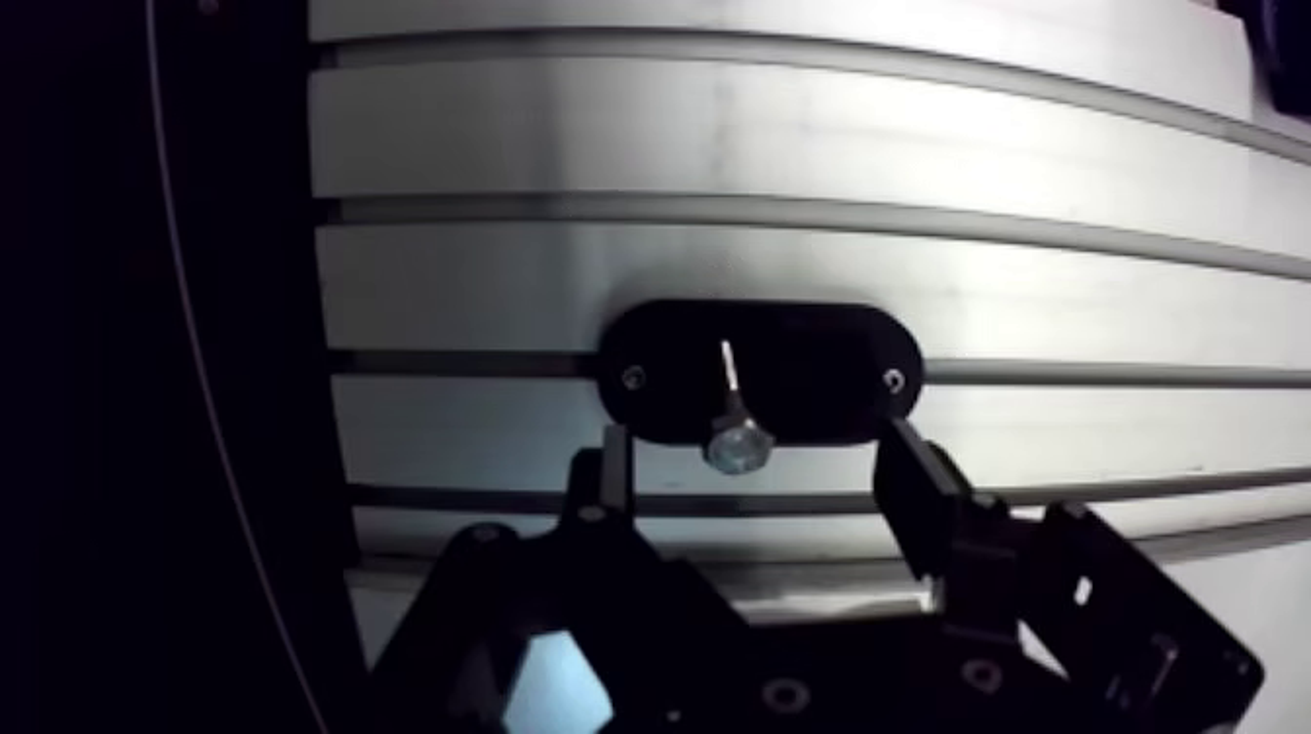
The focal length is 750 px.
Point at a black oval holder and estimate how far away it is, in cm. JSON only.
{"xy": [826, 356], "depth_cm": 22.6}
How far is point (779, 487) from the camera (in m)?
0.250
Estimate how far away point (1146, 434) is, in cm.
24.6
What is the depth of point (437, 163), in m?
0.215
